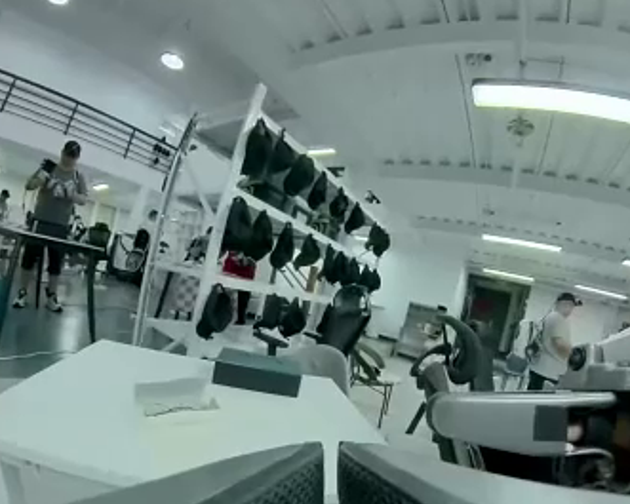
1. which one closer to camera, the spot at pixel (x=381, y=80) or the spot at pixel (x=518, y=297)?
The spot at pixel (x=381, y=80), it seems.
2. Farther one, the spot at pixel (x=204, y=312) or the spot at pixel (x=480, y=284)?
The spot at pixel (x=480, y=284), by depth.
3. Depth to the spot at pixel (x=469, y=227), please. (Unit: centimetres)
About 464 cm from the camera.
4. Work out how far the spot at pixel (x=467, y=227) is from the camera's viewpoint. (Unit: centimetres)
The camera is 465 cm from the spot at pixel (x=467, y=227).
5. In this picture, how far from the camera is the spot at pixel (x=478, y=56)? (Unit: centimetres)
170 cm, roughly.
